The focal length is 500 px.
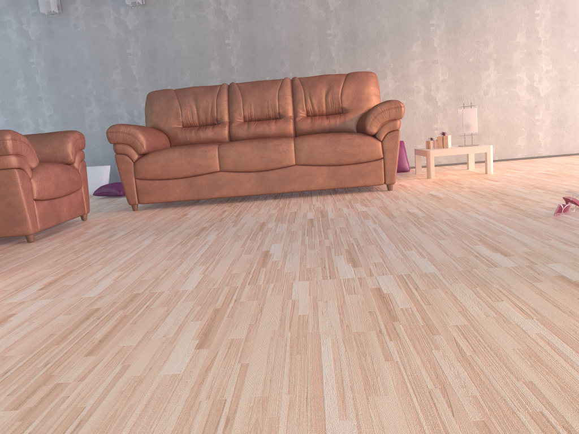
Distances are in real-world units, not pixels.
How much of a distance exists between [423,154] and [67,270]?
3.22m

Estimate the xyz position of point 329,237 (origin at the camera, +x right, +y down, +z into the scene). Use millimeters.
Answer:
(183, 91, 2270)

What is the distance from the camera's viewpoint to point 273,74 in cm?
526

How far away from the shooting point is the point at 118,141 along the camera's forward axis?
368 centimetres

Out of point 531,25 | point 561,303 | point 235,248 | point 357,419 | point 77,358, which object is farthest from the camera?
point 531,25

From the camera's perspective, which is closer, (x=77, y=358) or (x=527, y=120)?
(x=77, y=358)

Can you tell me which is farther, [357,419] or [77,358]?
[77,358]

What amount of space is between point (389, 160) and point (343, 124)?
715 millimetres

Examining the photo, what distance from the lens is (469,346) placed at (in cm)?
106

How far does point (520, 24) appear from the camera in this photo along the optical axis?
5087 millimetres

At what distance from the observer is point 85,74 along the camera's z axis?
5325 millimetres

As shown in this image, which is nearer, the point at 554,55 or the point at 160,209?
the point at 160,209

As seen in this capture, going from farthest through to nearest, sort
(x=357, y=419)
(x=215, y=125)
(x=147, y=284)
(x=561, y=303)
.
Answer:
1. (x=215, y=125)
2. (x=147, y=284)
3. (x=561, y=303)
4. (x=357, y=419)

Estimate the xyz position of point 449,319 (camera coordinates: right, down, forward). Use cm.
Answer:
(39, 25, 121)

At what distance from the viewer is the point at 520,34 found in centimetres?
510

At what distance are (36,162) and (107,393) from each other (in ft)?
7.34

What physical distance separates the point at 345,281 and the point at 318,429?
31.3 inches

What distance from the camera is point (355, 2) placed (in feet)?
16.8

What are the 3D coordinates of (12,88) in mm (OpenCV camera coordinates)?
(-2976, -1380, 5380)

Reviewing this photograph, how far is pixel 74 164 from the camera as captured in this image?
3359 mm

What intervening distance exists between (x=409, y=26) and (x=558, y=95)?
171 centimetres

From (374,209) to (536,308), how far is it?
1715 mm

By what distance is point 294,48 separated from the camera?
5.20 meters
